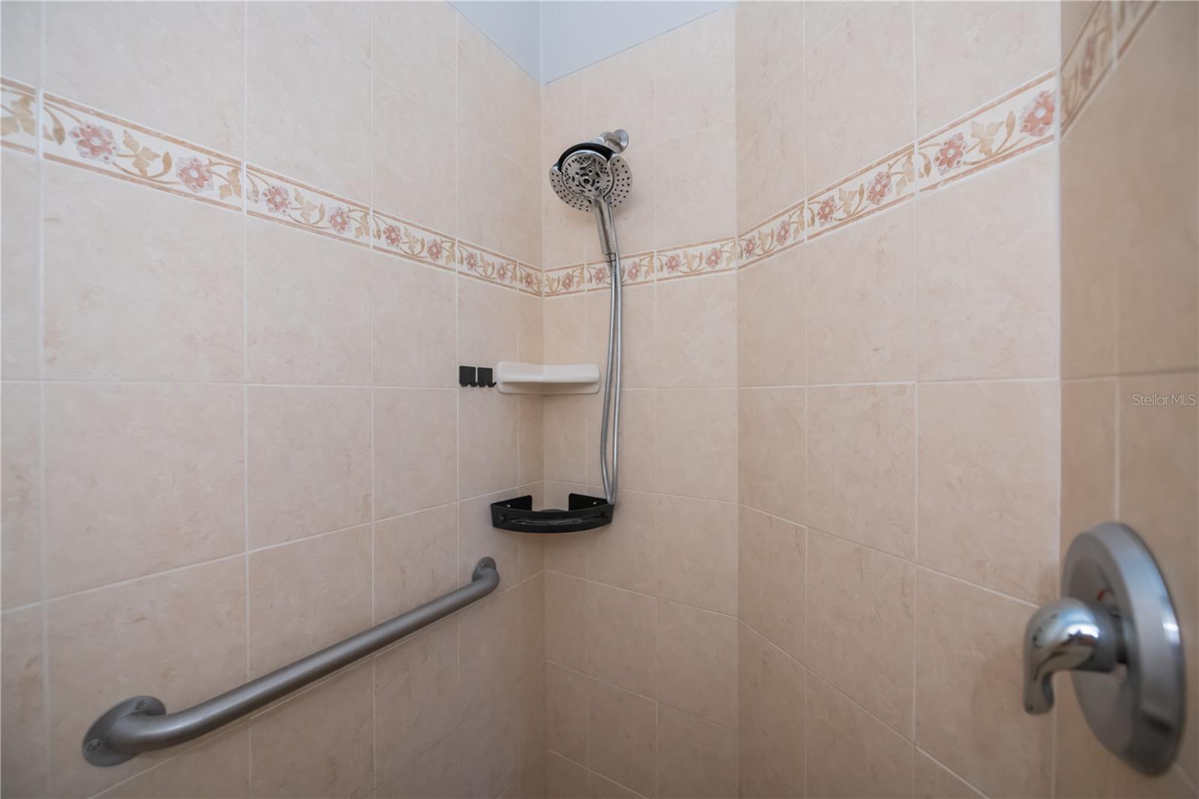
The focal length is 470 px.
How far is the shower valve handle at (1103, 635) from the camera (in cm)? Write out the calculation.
Edges: (1124, 524), (1124, 763)
Actual size: about 19.2 cm
Size in the image = 763 - 524 = 239 px
Depth = focal length * actual size / size in the image = 470 * 19.2 / 239 = 37.8 cm
